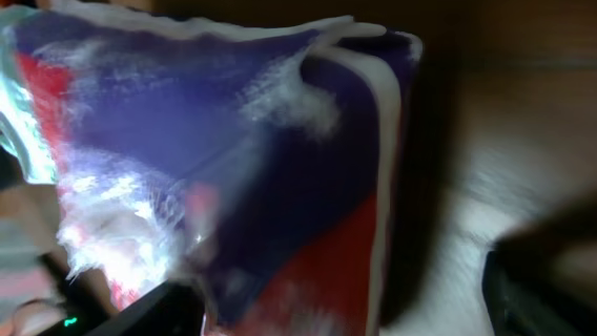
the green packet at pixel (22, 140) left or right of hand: Left.
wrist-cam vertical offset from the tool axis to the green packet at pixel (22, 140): Up 0.4 inches.
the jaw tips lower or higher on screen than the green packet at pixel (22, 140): Lower.
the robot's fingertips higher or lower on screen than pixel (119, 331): Higher.
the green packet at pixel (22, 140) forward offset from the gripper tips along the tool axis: 3.6 inches.
